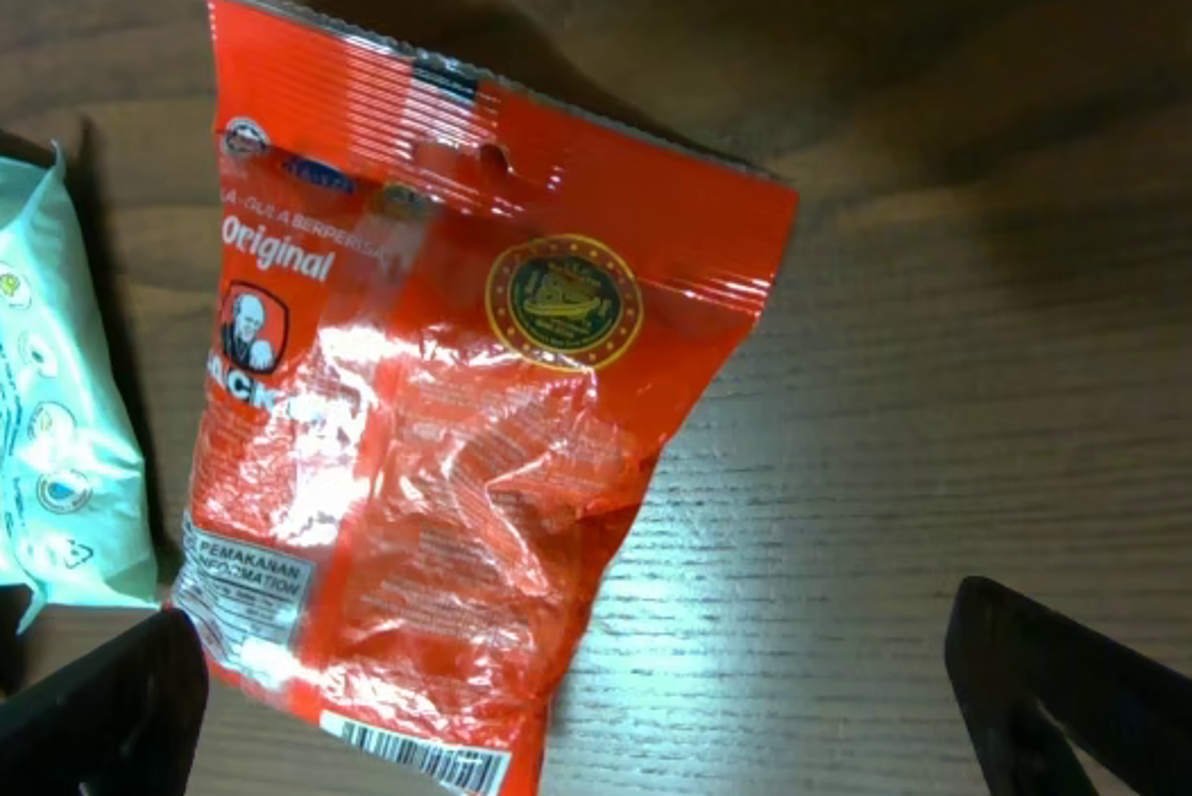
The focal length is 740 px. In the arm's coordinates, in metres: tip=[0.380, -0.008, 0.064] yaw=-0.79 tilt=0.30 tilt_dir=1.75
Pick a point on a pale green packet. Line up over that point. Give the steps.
Pale green packet: pixel (3, 452)
Where the gripper would land: (628, 491)
Gap right in the image: about -0.163 m
Gap up in the image: about -0.007 m, after correcting for the viewing angle (in raw pixels, the point is above the landing spot)
Image right, in the arm's axes = (cos(yaw), sin(yaw)) = (cos(-0.79), sin(-0.79)) = (0.704, -0.710)
Image up, in the arm's axes = (-sin(yaw), cos(yaw)) = (0.710, 0.704)
Move = gap right * image right + gap up * image up = -0.163 * (0.704, -0.710) + (-0.007) * (0.710, 0.704) = (-0.120, 0.111) m
Target = tip + move = (0.380, -0.008) + (-0.120, 0.111) = (0.260, 0.103) m
Distance to move = sqrt((-0.120)^2 + 0.111^2) = 0.163 m
Lined up already (within 0.02 m)? 0.163 >= 0.02, so no
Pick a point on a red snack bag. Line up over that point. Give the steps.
Red snack bag: pixel (501, 264)
Where the gripper would land: (628, 491)
Gap right in the image: about -0.024 m
Gap up in the image: about 0.046 m
Image right, in the arm's axes = (cos(yaw), sin(yaw)) = (cos(-0.79), sin(-0.79)) = (0.704, -0.710)
Image up, in the arm's axes = (-sin(yaw), cos(yaw)) = (0.710, 0.704)
Move = gap right * image right + gap up * image up = -0.024 * (0.704, -0.710) + 0.046 * (0.710, 0.704) = (0.016, 0.049) m
Target = tip + move = (0.380, -0.008) + (0.016, 0.049) = (0.396, 0.041) m
Distance to move = sqrt(0.016^2 + 0.049^2) = 0.052 m
Lined up already (within 0.02 m)? 0.052 >= 0.02, so no
